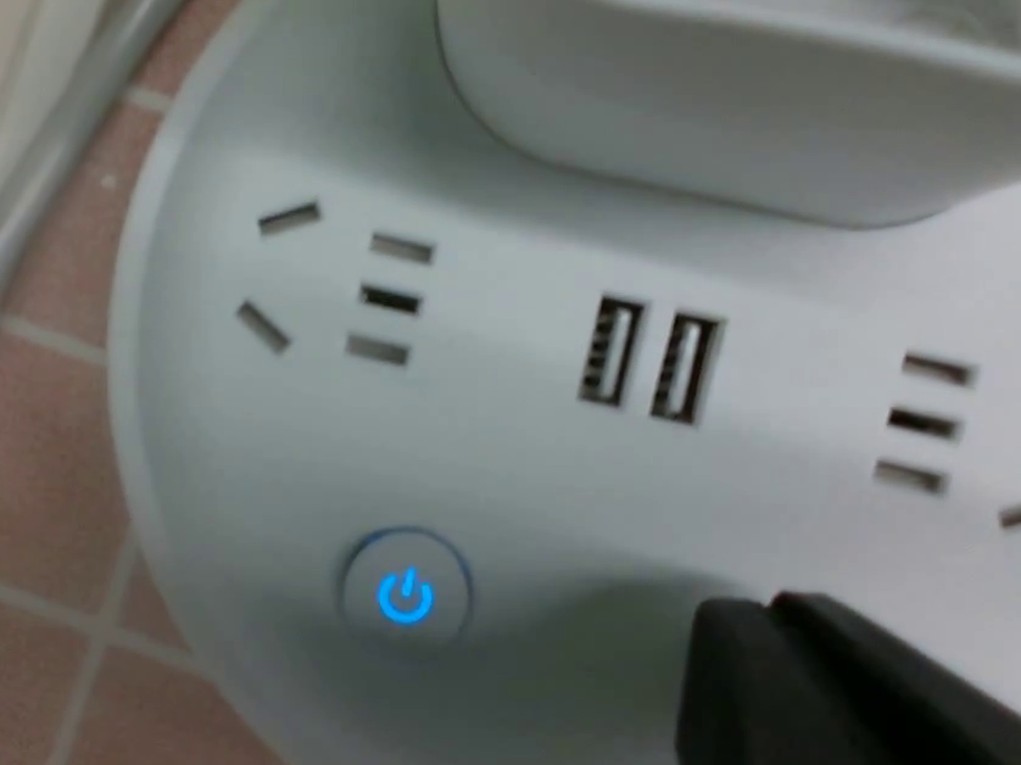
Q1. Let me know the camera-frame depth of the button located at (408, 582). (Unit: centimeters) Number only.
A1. 13.0

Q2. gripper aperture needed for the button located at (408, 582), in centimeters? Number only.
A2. 1.5

